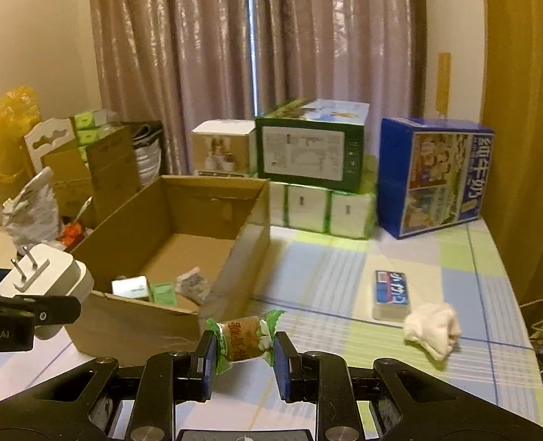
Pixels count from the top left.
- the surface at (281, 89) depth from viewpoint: 153.8 cm.
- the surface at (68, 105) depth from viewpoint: 169.5 cm.
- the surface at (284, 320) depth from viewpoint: 45.3 cm.
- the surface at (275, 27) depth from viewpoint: 138.1 cm.
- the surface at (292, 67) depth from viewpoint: 148.8 cm.
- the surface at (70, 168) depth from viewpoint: 115.1 cm.
